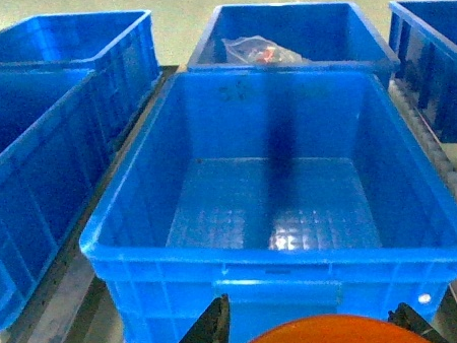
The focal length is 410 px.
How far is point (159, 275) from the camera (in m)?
0.327
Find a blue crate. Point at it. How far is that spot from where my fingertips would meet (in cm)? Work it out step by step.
Where the fingertips would meet: pixel (295, 303), depth ~ 10.1 cm
Blue crate: pixel (294, 204), depth ~ 63.6 cm
Ahead = object depth - fingertip depth = 63.6 - 10.1 = 53.5 cm
Right of the fingertips ~ 4.5 cm
Down from the fingertips ~ -3.5 cm
Straight-line distance = sqrt(ahead**2 + right**2 + down**2) = sqrt(53.5**2 + 4.5**2 + (-3.5)**2) = 53.8 cm
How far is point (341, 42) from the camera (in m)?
1.045
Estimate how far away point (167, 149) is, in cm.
56.7
